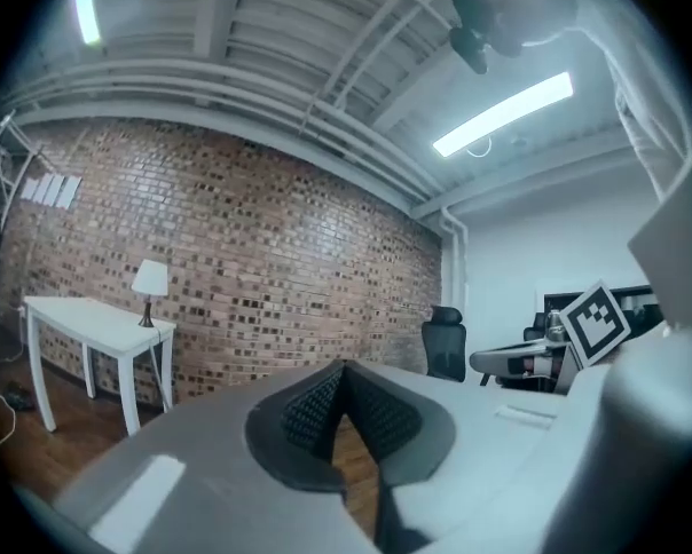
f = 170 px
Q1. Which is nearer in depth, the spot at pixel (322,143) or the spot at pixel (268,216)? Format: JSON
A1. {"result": "spot at pixel (268,216)"}

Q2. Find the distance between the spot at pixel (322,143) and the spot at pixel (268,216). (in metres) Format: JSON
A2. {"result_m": 1.04}

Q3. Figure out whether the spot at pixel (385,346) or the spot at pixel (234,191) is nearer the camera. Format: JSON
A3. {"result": "spot at pixel (234,191)"}

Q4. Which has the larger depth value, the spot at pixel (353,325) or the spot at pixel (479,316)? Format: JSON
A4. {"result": "spot at pixel (479,316)"}

